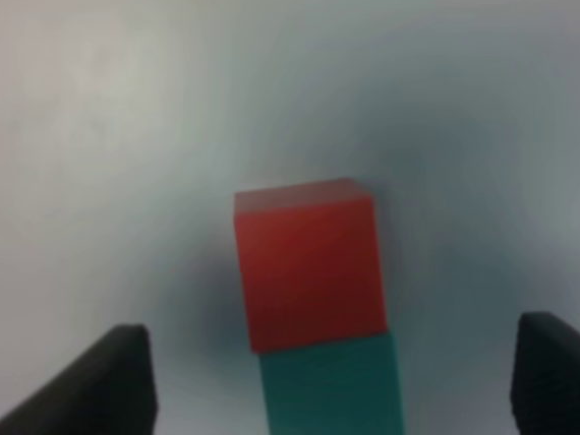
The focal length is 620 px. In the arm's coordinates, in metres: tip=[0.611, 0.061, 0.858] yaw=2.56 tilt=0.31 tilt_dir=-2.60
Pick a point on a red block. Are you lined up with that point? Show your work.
Red block: pixel (307, 262)
Where the gripper would land: (279, 269)
Gap right in the image ~ 0.008 m
Gap up in the image ~ 0.002 m
Image right, in the arm's axes = (cos(yaw), sin(yaw)) = (cos(2.56), sin(2.56)) = (-0.836, 0.549)
Image up, in the arm's axes = (-sin(yaw), cos(yaw)) = (-0.549, -0.836)
Move = gap right * image right + gap up * image up = 0.008 * (-0.836, 0.549) + 0.002 * (-0.549, -0.836) = (-0.008, 0.003) m
Goal = tip + move = (0.611, 0.061) + (-0.008, 0.003) = (0.603, 0.064) m
Length of the move = sqrt((-0.008)**2 + 0.003**2) = 0.009 m
Lined up (within 0.02 m)? 0.009 < 0.02, so yes
